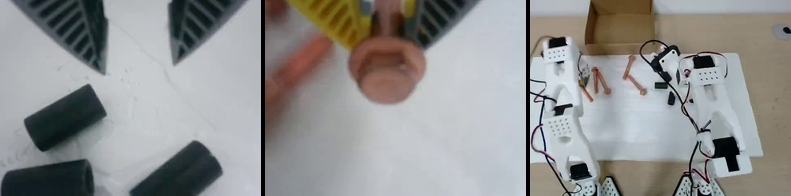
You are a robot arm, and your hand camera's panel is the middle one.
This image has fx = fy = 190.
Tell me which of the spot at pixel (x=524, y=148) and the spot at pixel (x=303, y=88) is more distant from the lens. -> spot at pixel (x=524, y=148)
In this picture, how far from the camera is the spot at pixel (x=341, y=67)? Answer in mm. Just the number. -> 139
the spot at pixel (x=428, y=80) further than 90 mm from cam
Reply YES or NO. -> YES.
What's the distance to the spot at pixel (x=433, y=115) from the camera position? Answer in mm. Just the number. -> 161
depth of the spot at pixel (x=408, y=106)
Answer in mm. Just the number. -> 157
